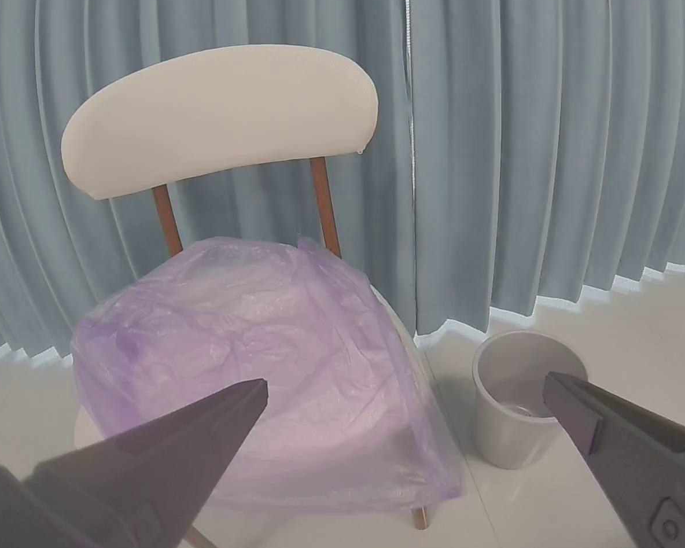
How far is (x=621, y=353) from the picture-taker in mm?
657

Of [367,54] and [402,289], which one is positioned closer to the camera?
[367,54]

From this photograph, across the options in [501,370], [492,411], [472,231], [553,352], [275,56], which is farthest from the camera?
[472,231]

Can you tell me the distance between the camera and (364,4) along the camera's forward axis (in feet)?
1.552

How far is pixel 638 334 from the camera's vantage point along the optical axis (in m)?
0.687

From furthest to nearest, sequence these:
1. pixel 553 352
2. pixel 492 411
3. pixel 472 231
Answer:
1. pixel 472 231
2. pixel 553 352
3. pixel 492 411

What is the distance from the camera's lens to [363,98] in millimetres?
383

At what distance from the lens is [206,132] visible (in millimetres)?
413

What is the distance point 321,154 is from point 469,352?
70.8 cm

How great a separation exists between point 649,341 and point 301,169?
117.1 cm

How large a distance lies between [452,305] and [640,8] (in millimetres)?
1116

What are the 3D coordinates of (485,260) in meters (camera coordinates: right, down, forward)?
(0.380, -0.030, 0.745)

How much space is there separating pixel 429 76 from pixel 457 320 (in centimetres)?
72.3

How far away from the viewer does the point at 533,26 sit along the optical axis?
47.9 centimetres

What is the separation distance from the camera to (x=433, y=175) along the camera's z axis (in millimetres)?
647

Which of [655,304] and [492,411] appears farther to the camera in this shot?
[655,304]

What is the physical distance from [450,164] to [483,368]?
497 millimetres

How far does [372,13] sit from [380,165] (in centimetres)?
34.1

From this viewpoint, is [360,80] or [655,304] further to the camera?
[655,304]

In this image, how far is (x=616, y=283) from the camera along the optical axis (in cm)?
90.6

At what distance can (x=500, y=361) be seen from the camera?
23.11 inches

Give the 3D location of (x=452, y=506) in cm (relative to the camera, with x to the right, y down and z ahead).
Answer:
(19.5, 47.4, 50.0)

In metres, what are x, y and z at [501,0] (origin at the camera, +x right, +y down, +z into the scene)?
(0.372, -0.680, 0.487)
